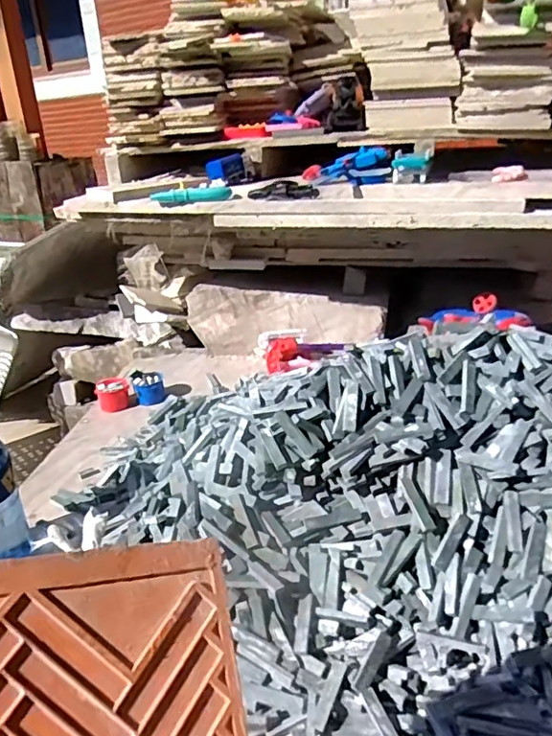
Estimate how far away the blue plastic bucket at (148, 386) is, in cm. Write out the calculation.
Edge pixels: (132, 388), (165, 388)
Actual size ≈ 6.7 cm
Size in pixels = 165 − 132 = 33 px
Focal length ≈ 580 px
Depth = focal length × actual size / size in pixels = 580 × 6.7 / 33 = 117.8 cm
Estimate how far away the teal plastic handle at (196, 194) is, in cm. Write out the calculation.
Edge pixels: (151, 200), (232, 192)
Actual size ≈ 15.3 cm
Size in pixels = √((232 − 151)² + (200 − 192)²) = 81 px
Depth = focal length × actual size / size in pixels = 580 × 15.3 / 81 = 109.6 cm
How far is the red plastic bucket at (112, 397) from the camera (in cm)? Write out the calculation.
Edge pixels: (112, 377), (112, 413)
Actual size ≈ 7.2 cm
Size in pixels = 413 − 377 = 36 px
Depth = focal length × actual size / size in pixels = 580 × 7.2 / 36 = 116.0 cm
